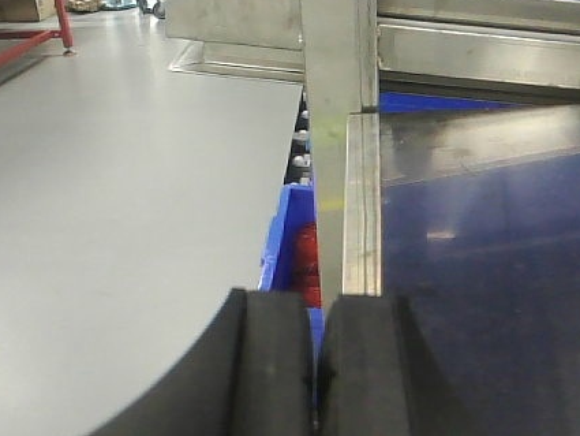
### How far is the surface at (399,368) from where the picture was taken?
A. 4 in
B. 8 in
A

### So how far away from us is the surface at (511,332) in this picture?
A. 7 in
B. 14 in
B

### What's the straight distance from the surface at (542,29) over to the surface at (399,368)?
A. 23 in
B. 37 in
A

### The surface at (392,2) or the surface at (60,286), which one's closer?
A. the surface at (392,2)
B. the surface at (60,286)
A

